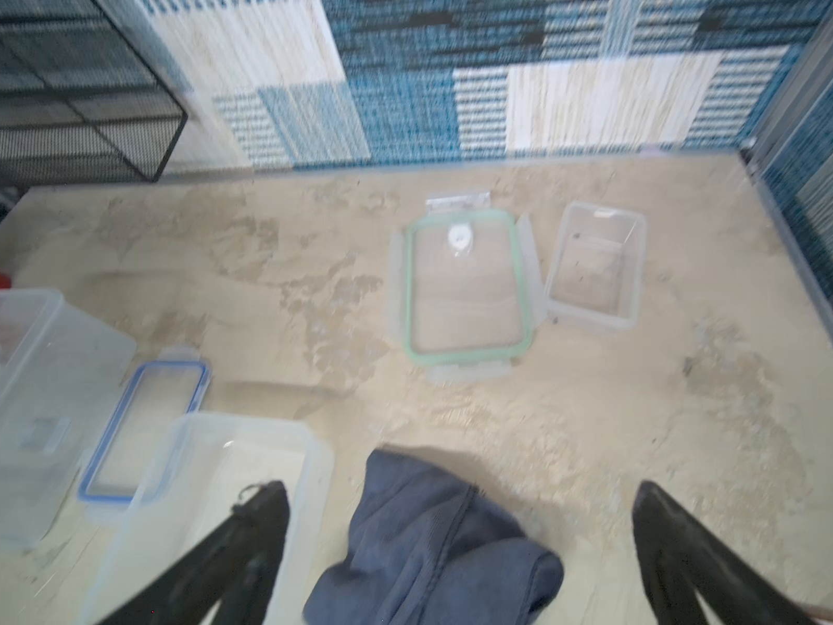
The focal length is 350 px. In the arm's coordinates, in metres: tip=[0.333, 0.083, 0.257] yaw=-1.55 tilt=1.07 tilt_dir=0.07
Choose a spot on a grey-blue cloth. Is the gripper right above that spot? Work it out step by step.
Grey-blue cloth: pixel (441, 563)
Spot straight below the gripper: (486, 547)
Offset right in the picture ≈ -0.032 m
Offset up in the picture ≈ -0.008 m
Picture right, in the arm's axes = (cos(yaw), sin(yaw)) = (cos(-1.55), sin(-1.55)) = (0.021, -1.000)
Picture up, in the arm's axes = (-sin(yaw), cos(yaw)) = (1.000, 0.021)
Move = offset right × picture right + offset up × picture up = -0.032 × (0.021, -1.000) + (-0.008) × (1.000, 0.021) = (-0.009, 0.032) m
Goal = tip + move = (0.333, 0.083) + (-0.009, 0.032) = (0.324, 0.115) m
Length of the move = √((-0.009)² + 0.032²) = 0.033 m
Lined up (within 0.02 m)? 0.033 ≥ 0.02, so no
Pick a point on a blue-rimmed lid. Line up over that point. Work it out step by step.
Blue-rimmed lid: pixel (163, 394)
Spot straight below the gripper: (486, 547)
Offset right in the picture ≈ -0.358 m
Offset up in the picture ≈ 0.135 m
Picture right, in the arm's axes = (cos(yaw), sin(yaw)) = (cos(-1.55), sin(-1.55)) = (0.021, -1.000)
Picture up, in the arm's axes = (-sin(yaw), cos(yaw)) = (1.000, 0.021)
Move = offset right × picture right + offset up × picture up = -0.358 × (0.021, -1.000) + 0.135 × (1.000, 0.021) = (0.127, 0.361) m
Goal = tip + move = (0.333, 0.083) + (0.127, 0.361) = (0.460, 0.444) m
Length of the move = √(0.127² + 0.361²) = 0.383 m
Lined up already (within 0.02 m)? 0.383 ≥ 0.02, so no
